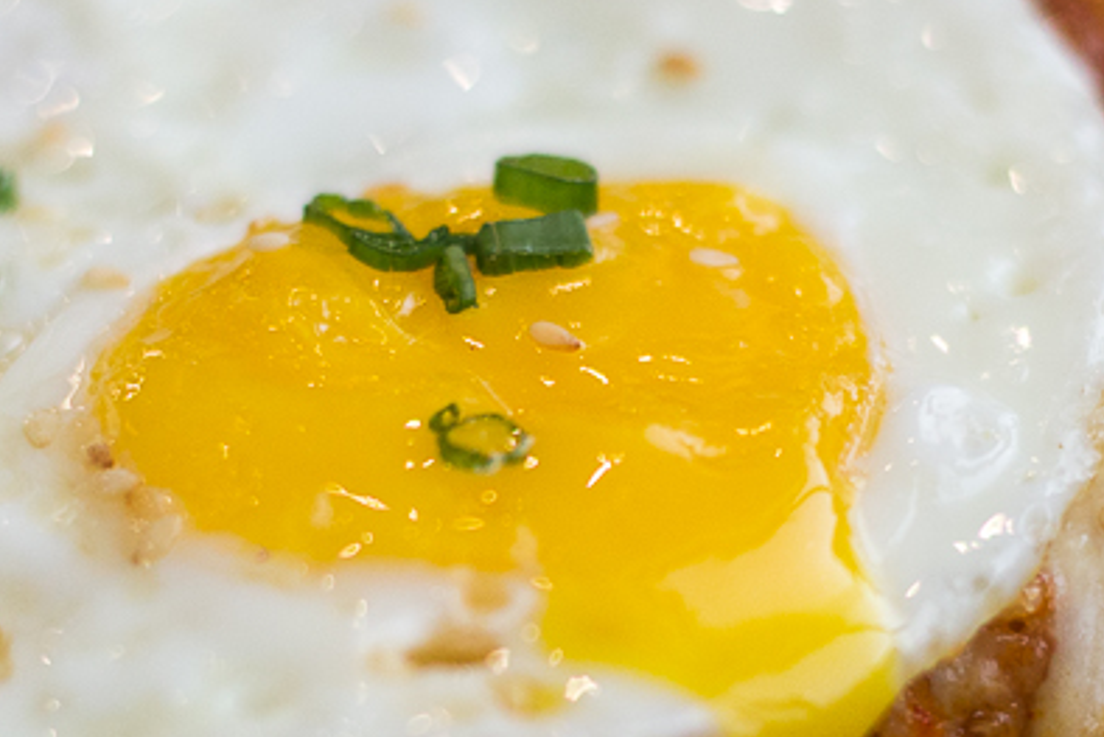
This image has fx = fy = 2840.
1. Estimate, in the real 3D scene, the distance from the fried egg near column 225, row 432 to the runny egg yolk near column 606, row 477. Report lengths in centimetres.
roughly 2.4 centimeters
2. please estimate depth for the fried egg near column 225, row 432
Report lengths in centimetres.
roughly 17.9 centimeters
